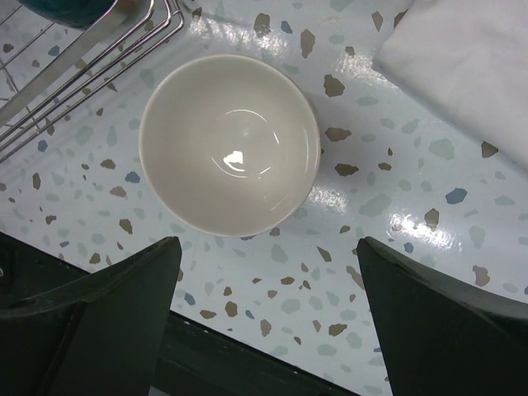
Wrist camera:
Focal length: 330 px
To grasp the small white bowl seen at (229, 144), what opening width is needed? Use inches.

4.6 in

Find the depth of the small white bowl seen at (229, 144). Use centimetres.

26.4 cm

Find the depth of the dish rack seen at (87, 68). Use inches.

10.4 in

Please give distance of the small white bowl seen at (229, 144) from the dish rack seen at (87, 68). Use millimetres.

134 mm

